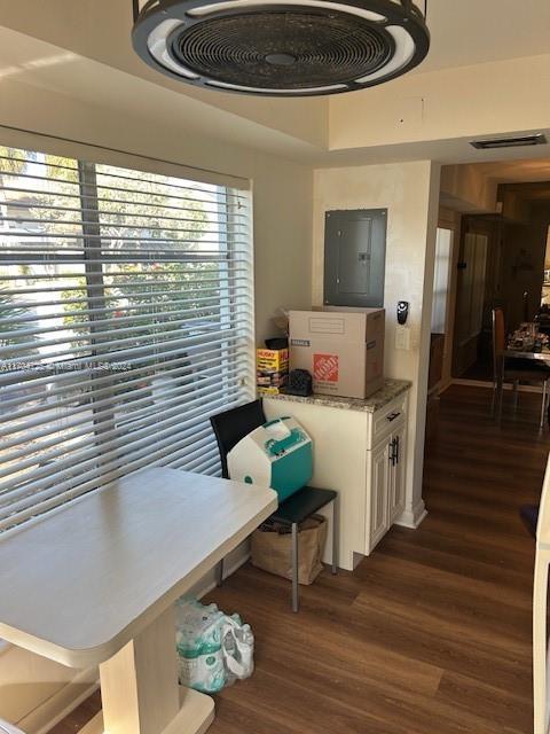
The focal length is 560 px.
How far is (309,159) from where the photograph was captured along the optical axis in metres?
3.04

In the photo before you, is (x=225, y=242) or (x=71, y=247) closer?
(x=71, y=247)

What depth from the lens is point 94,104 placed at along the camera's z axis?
1.93m

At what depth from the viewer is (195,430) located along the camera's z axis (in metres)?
2.66

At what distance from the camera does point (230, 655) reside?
86.4 inches

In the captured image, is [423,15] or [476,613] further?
[476,613]

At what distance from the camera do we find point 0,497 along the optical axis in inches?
69.6

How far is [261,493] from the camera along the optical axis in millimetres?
2062

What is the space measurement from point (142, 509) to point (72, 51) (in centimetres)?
139

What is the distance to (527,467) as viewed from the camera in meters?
4.35

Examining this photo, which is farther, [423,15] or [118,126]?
[118,126]

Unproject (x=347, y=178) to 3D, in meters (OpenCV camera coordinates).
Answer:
(0.43, -1.11, 3.29)

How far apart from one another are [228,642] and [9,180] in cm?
184

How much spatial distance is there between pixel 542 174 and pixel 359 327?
4.57m

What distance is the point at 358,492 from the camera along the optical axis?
2.86 m

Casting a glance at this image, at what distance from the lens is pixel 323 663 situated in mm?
2291

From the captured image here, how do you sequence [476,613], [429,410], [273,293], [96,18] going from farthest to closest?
[429,410], [273,293], [476,613], [96,18]

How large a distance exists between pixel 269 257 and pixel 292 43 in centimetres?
212

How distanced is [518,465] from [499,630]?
7.07 feet

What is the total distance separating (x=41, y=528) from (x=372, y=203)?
2.44 metres

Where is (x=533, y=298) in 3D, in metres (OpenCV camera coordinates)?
(3.65, -0.96, 7.90)

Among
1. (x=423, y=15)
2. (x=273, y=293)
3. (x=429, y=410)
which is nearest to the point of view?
(x=423, y=15)

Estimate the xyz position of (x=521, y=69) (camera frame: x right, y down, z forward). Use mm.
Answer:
(987, -1189, 2238)
